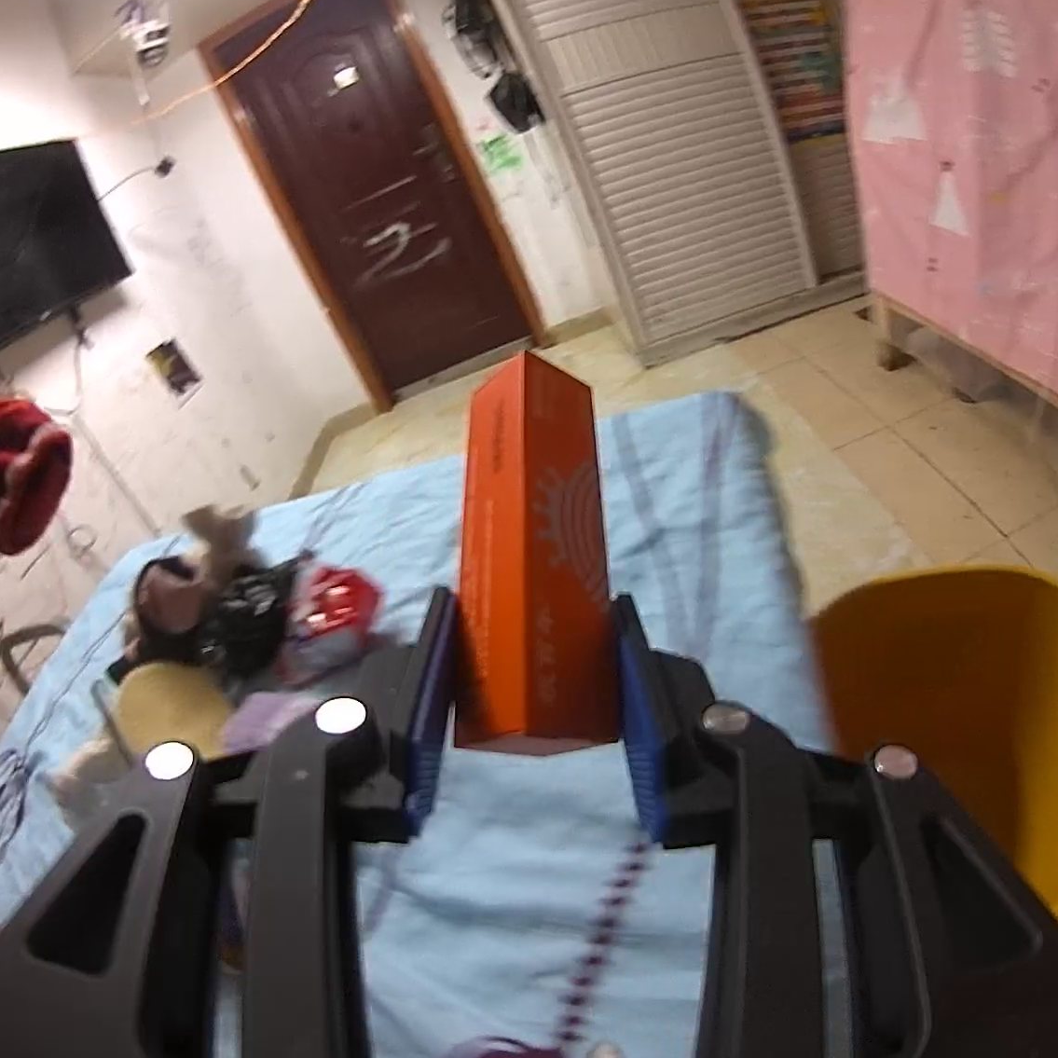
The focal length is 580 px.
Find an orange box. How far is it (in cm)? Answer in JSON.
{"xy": [533, 570], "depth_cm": 10.6}
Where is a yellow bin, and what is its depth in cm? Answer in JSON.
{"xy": [995, 671], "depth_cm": 28.4}
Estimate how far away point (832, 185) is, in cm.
175.8
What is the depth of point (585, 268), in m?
2.454
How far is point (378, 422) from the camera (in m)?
2.651
